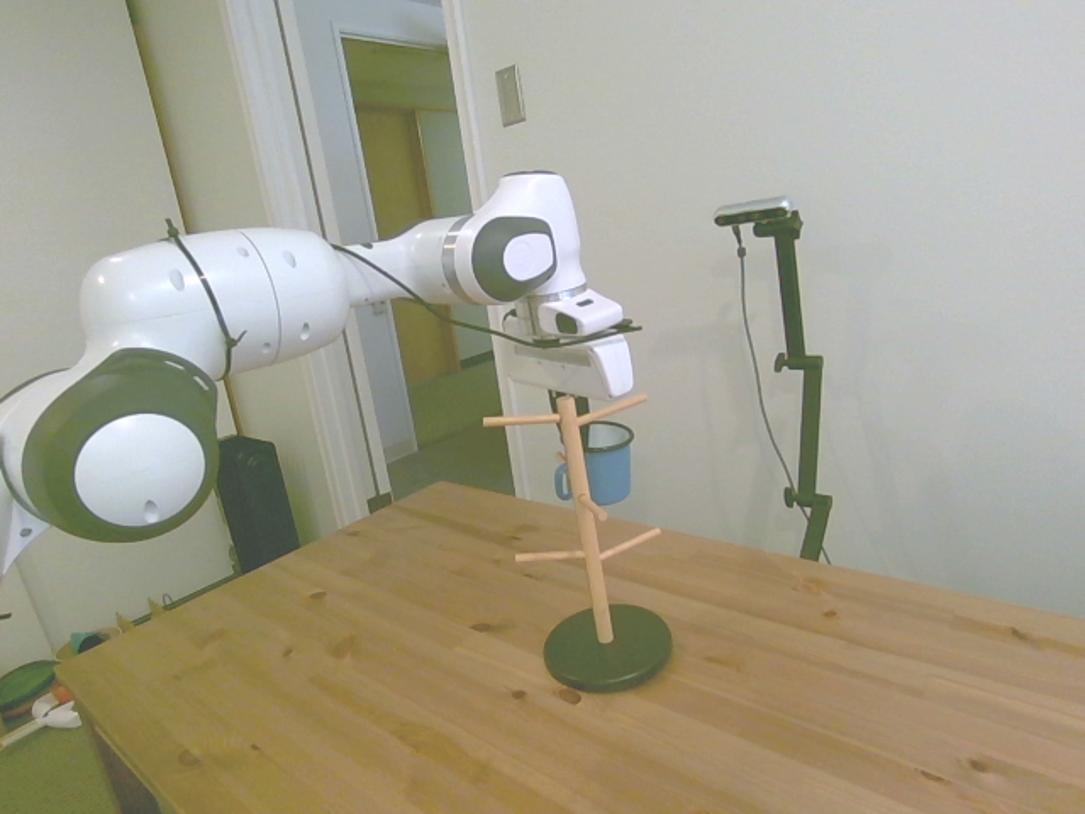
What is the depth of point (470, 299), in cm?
69.8
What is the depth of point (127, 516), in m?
0.398
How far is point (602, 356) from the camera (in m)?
0.723
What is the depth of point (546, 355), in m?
0.809
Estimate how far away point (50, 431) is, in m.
0.378
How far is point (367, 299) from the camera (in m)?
0.694
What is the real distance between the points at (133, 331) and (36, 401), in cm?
6.9
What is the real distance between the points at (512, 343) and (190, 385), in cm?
45.8
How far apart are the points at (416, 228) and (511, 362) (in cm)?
21.7
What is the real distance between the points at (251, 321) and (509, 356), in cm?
41.4
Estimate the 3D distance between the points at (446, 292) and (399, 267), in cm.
6.1
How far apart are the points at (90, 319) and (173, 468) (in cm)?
13.0
